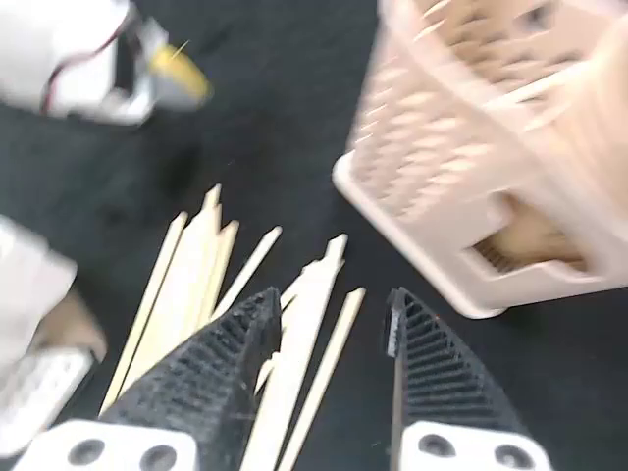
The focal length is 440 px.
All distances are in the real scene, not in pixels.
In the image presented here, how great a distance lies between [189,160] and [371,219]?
127 mm

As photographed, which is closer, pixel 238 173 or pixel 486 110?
pixel 486 110

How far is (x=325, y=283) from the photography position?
0.285 m

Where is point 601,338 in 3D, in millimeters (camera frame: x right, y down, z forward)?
(190, 70, 289)

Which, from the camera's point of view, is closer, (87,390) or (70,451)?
(70,451)

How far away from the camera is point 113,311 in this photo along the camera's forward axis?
0.271 meters

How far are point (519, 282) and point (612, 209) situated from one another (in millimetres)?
79

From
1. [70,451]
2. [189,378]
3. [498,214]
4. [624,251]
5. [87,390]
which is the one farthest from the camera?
[87,390]

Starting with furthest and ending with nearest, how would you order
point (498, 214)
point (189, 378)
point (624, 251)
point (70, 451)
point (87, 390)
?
point (87, 390)
point (498, 214)
point (624, 251)
point (189, 378)
point (70, 451)

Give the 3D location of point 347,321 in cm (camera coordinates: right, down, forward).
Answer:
(2.5, 5.8, 28.0)

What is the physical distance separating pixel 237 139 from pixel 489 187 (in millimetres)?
175

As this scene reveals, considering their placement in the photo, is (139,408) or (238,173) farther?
(238,173)

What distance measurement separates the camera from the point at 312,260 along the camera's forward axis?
0.943ft

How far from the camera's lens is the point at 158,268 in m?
0.280

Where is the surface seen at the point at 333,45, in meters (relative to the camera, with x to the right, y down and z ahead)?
(0.018, -0.134, 0.327)

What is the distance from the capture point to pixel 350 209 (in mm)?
297

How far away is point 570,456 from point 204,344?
26.9 cm

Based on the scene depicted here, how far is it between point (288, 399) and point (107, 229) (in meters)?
0.155

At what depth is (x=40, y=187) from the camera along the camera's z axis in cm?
28.6

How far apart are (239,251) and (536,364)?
0.200 meters

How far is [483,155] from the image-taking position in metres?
0.176

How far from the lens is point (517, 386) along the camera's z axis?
277mm

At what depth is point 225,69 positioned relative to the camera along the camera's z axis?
0.315 metres
